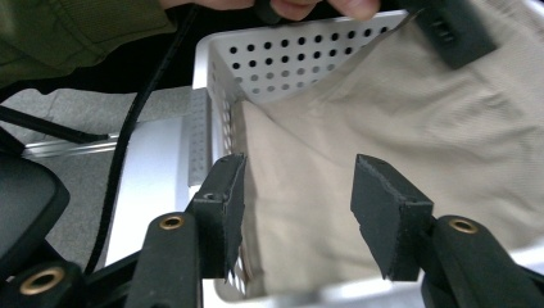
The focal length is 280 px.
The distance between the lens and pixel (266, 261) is 19.8 cm.
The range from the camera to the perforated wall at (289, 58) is 25.2 cm.
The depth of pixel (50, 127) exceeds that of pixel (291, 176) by 81.9 cm.
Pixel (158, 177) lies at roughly 25.6 cm from the camera.
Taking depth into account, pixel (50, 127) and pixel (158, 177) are 109.2 cm apart.
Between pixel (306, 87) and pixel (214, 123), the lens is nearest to pixel (214, 123).
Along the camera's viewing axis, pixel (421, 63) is 17.1 cm out.
